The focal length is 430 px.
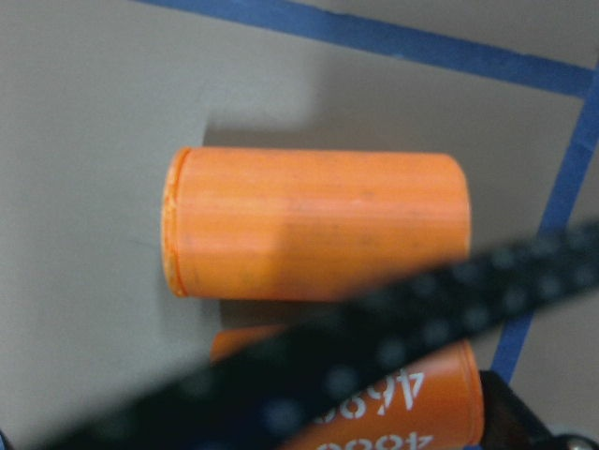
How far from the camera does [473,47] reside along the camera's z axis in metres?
0.15

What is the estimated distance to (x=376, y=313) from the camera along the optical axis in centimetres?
13.5

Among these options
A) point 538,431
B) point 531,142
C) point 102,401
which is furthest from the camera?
point 102,401

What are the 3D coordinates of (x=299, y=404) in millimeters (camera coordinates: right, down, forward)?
(-1, 50, 123)

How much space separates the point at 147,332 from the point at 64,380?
4.1 centimetres

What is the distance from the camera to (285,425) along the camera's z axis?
0.12 metres

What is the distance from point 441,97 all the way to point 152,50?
99mm

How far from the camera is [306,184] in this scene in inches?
4.69

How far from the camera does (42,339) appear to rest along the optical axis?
0.17m

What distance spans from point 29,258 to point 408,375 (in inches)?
5.55

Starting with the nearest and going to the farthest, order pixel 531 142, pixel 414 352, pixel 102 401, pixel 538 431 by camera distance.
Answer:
pixel 538 431
pixel 414 352
pixel 531 142
pixel 102 401

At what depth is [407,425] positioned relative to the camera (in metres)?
0.12

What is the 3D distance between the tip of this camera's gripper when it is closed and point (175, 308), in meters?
0.07

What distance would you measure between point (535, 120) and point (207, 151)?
0.11m

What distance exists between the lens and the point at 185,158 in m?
0.12

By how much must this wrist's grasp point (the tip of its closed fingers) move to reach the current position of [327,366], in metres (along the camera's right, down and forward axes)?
(-0.005, -0.016, -0.032)

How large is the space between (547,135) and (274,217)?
0.346ft

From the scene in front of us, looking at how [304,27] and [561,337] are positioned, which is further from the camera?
[561,337]

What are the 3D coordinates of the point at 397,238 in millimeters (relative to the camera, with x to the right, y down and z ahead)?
(25, 3, 116)

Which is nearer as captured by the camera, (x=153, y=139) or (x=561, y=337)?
(x=153, y=139)

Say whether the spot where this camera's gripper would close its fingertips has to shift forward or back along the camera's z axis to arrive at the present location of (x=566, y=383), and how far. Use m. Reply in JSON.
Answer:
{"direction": "forward", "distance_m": 0.019}

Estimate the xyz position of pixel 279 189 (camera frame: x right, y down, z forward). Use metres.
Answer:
(-0.006, -0.010, 0.119)

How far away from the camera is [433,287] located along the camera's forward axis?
139 mm

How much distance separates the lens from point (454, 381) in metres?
0.13

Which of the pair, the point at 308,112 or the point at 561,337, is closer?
the point at 308,112

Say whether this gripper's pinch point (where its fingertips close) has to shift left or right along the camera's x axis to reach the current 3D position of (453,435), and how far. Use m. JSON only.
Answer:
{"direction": "right", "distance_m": 0.032}

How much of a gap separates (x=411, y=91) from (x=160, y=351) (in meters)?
0.14
